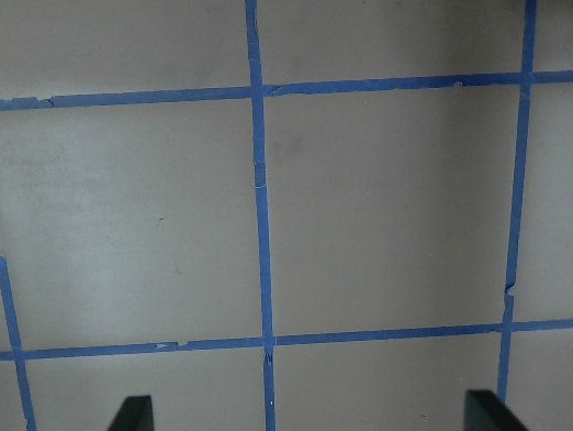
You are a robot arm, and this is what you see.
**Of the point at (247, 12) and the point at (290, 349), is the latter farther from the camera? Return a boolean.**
True

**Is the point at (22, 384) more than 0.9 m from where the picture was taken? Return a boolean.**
False

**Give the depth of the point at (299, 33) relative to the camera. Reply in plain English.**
The point at (299, 33) sits about 0.432 m away.

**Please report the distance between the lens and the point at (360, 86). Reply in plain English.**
Estimated at 0.446 m.

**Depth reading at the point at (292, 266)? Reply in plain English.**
Approximately 0.482 m.

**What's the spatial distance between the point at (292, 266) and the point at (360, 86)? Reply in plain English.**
I get 0.174 m.

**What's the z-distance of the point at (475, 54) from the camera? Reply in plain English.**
0.445 m, roughly.

